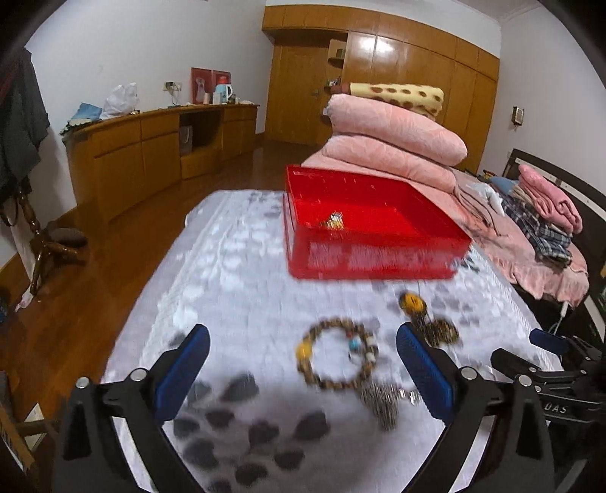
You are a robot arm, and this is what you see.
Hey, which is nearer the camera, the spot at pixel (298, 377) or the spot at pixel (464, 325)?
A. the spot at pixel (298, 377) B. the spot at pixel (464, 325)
A
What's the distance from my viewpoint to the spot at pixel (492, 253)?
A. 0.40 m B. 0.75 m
B
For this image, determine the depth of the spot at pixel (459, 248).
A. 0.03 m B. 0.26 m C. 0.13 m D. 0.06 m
B
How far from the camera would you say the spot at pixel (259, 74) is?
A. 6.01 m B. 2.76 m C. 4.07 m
B
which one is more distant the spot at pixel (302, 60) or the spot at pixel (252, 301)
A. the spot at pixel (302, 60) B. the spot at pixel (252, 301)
A
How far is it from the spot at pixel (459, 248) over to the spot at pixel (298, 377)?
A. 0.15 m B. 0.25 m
B
